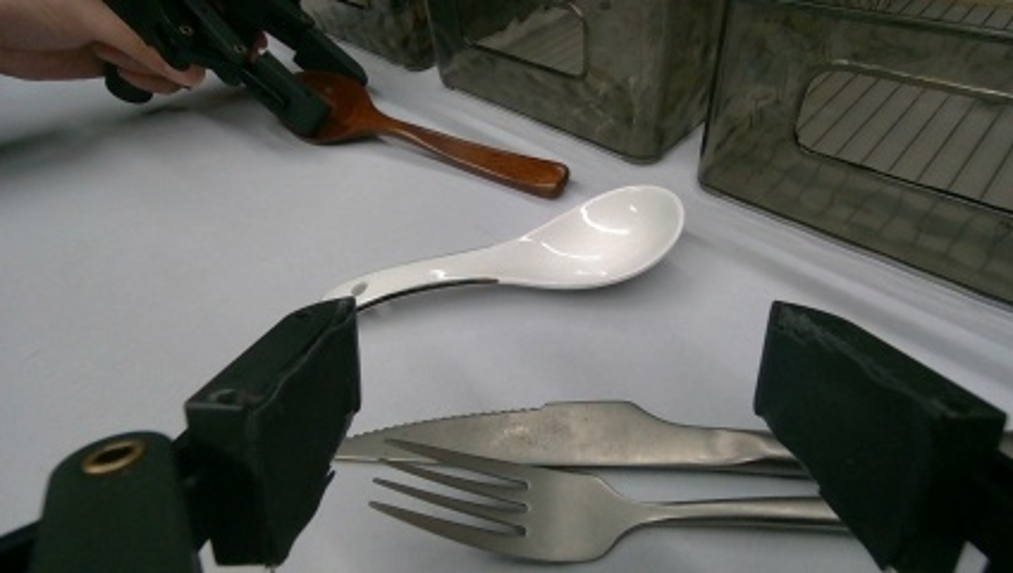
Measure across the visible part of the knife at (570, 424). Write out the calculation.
Physical size ≈ 1.9 cm
Edge pixels: (569, 465), (572, 401)
Size in pixels = √((572 - 569)² + (465 - 401)²) = 64 px
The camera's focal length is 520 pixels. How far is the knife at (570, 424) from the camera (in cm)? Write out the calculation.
Distance = focal length · physical size / size in pixels = 520 · 1.9 / 64 = 15.4 cm
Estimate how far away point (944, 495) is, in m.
0.062
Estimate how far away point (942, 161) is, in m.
0.209
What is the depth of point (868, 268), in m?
0.177
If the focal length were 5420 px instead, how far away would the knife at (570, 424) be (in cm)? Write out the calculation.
Distance = focal length · physical size / size in pixels = 5420 · 1.9 / 64 = 160.9 cm
